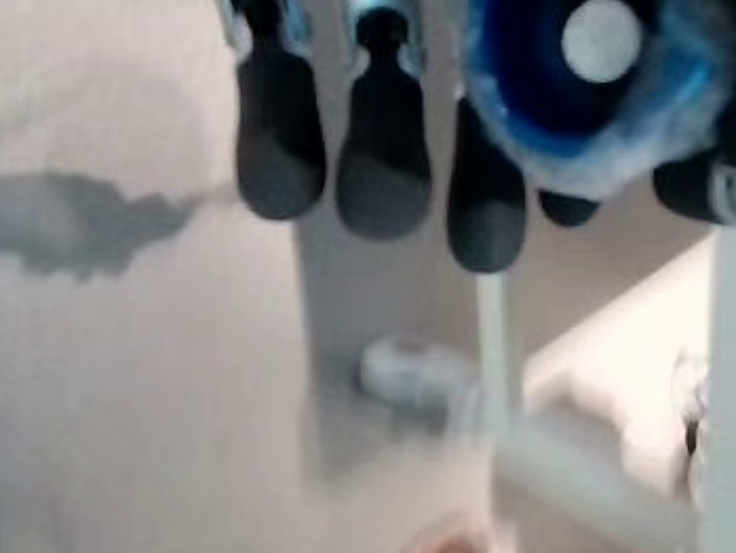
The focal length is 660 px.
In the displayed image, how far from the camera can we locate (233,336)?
1.994ft

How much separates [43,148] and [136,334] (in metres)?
0.155

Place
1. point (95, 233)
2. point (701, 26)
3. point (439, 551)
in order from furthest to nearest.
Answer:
1. point (439, 551)
2. point (95, 233)
3. point (701, 26)

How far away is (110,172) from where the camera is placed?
1.761 feet

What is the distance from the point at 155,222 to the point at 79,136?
82mm

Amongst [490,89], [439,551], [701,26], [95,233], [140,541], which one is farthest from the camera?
[439,551]

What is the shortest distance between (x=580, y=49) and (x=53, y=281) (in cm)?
52.0

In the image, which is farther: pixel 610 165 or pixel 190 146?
pixel 190 146

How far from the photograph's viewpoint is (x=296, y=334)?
636 millimetres

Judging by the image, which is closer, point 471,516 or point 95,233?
point 95,233

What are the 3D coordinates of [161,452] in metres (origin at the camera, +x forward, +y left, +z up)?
(0.594, 0.171, -0.148)

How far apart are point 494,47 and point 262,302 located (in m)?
0.539

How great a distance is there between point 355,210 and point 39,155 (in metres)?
0.461

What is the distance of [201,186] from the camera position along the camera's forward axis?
572 mm

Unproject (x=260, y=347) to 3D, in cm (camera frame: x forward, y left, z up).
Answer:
(62.2, 9.5, -6.3)

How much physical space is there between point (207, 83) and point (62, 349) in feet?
0.770

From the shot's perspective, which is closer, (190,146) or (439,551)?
(190,146)

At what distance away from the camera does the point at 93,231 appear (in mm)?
540

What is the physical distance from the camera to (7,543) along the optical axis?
0.547 m

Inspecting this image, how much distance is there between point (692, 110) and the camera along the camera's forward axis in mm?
72

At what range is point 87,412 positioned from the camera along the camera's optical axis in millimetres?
561

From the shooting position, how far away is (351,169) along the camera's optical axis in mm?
120

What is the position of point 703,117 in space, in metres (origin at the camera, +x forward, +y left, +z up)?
(0.072, -0.039, 0.019)
